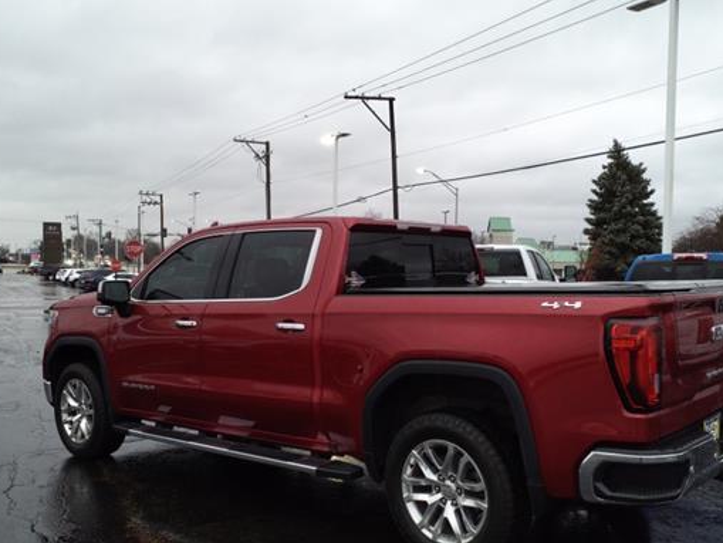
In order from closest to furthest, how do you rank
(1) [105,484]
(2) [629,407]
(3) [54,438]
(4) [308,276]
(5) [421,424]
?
(2) [629,407] < (5) [421,424] < (4) [308,276] < (1) [105,484] < (3) [54,438]

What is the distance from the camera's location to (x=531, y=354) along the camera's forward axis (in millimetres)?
3461

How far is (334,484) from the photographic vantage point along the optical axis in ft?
18.3

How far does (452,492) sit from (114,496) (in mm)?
2732

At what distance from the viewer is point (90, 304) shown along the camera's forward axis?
6.19m

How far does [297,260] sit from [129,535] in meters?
2.01

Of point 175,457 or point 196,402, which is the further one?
point 175,457

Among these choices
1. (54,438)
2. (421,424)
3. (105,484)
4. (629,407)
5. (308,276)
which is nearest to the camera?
(629,407)

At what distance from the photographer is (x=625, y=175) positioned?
50373 millimetres

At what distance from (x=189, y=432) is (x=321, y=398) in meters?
1.43

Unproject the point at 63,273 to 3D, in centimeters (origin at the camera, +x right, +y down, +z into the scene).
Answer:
(-2782, 24, 6834)

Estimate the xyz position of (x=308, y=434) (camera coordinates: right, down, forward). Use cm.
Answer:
(-33, 102, 448)

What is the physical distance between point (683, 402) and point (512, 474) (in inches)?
36.2

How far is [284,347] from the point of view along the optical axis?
4.55 meters

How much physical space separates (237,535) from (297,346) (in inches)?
48.5

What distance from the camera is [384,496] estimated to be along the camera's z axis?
5.22 m

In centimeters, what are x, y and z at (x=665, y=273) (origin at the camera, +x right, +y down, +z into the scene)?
(387, 3, 905)

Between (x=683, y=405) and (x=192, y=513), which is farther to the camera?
(x=192, y=513)

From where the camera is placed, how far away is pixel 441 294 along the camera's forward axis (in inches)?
154

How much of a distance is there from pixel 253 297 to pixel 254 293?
0.12ft

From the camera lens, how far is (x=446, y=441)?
3.81 m

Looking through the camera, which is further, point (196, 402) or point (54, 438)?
point (54, 438)

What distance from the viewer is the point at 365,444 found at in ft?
13.6
